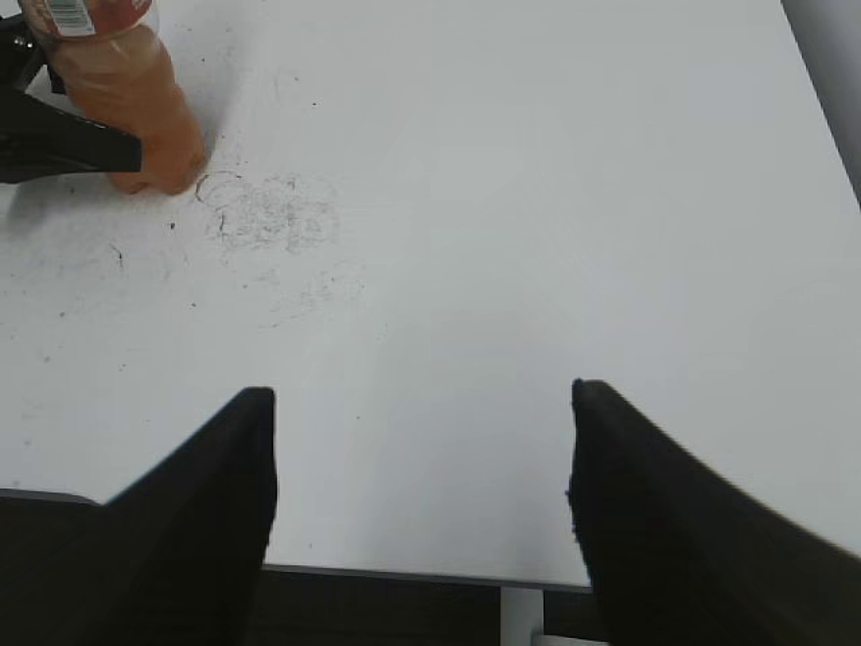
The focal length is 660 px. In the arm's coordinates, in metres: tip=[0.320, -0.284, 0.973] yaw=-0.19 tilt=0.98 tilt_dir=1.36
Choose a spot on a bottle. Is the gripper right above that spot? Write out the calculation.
Bottle: at (109, 57)
Spot straight below the gripper: (408, 598)
Error right in the image ≈ -0.143 m
Error up in the image ≈ 0.225 m
Image right, in the arm's axes = (cos(yaw), sin(yaw)) = (cos(-0.19), sin(-0.19)) = (0.982, -0.189)
Image up, in the arm's axes = (-sin(yaw), cos(yaw)) = (0.189, 0.982)
Move = error right * image right + error up * image up = -0.143 * (0.982, -0.189) + 0.225 * (0.189, 0.982) = (-0.098, 0.248) m
Target = tip + move = (0.320, -0.284) + (-0.098, 0.248) = (0.222, -0.036) m
Length of the move = sqrt((-0.098)^2 + 0.248^2) = 0.267 m
Lined up (within 0.02 m)? 0.267 >= 0.02, so no
